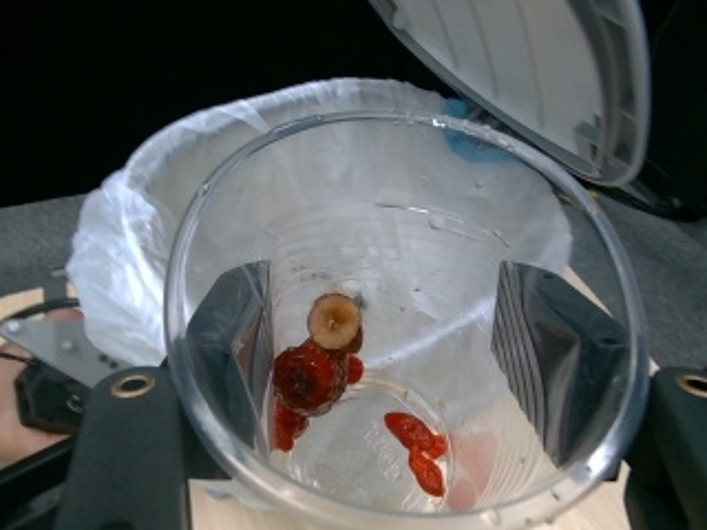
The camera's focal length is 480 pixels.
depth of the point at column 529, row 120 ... 24.8 cm
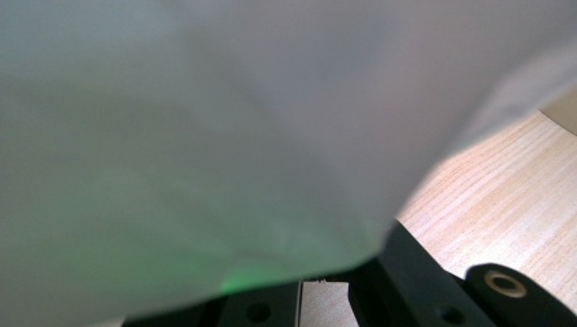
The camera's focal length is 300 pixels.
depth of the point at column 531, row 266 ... 12.3 cm
